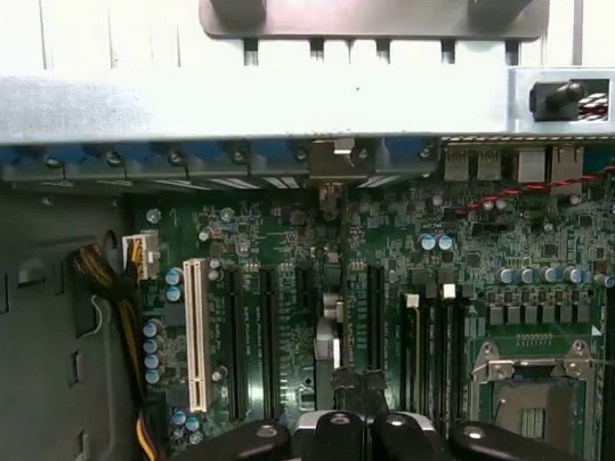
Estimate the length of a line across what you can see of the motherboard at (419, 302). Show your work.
Physical size ~ 27.4 cm
Opposite edges: (142, 302), (607, 302)
Size in the image = 607 - 142 = 465 px
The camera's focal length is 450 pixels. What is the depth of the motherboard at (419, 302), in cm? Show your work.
Depth = focal length * physical size / size in the image = 450 * 27.4 / 465 = 26.5 cm
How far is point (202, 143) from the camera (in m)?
0.131
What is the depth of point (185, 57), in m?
0.266
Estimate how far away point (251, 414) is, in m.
0.264
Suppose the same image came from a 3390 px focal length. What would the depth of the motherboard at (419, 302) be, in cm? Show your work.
Depth = focal length * physical size / size in the image = 3390 * 27.4 / 465 = 199.8 cm
